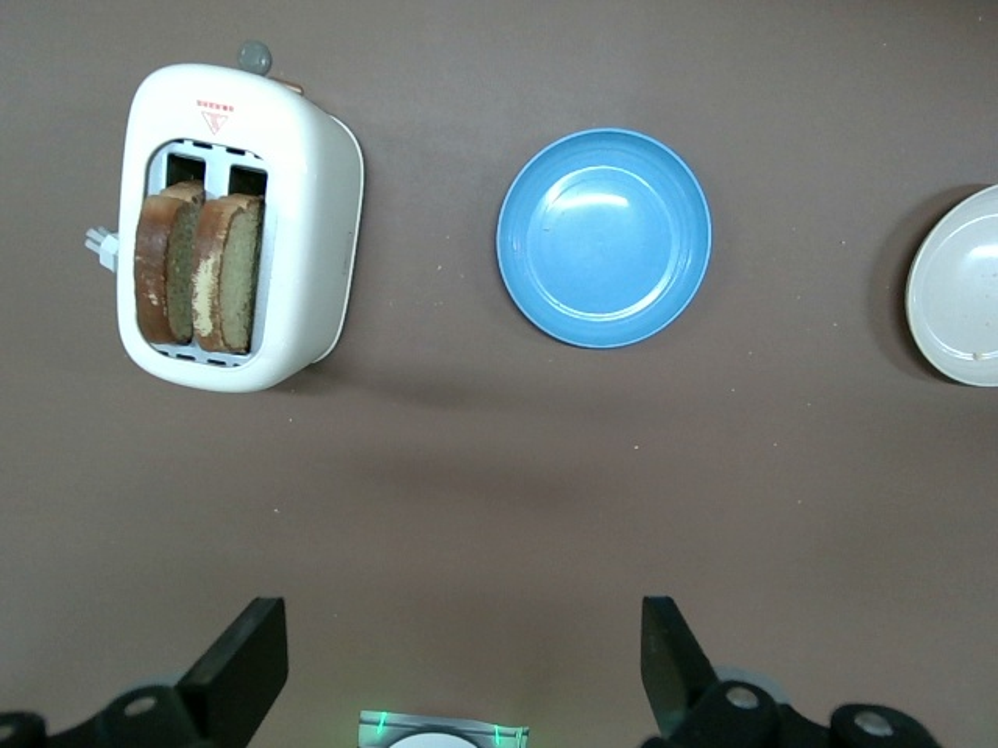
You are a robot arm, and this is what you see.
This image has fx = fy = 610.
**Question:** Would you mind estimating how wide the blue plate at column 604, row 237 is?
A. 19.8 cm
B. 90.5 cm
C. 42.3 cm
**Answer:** A

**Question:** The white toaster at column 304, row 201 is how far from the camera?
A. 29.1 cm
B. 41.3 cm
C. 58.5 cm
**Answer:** B

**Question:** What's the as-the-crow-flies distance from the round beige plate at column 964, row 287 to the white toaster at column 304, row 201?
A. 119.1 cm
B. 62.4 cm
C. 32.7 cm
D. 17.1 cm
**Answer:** B

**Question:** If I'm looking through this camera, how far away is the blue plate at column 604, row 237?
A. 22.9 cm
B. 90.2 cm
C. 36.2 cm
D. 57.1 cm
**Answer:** D

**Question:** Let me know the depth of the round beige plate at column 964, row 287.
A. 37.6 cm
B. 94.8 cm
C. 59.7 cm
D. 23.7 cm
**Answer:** C

